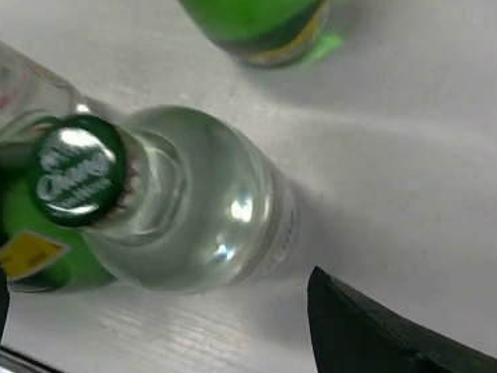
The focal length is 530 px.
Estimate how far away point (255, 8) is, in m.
0.205
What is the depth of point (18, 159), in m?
0.184
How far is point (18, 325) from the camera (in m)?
0.320
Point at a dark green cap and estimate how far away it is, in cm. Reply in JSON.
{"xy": [78, 167], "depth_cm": 11.9}
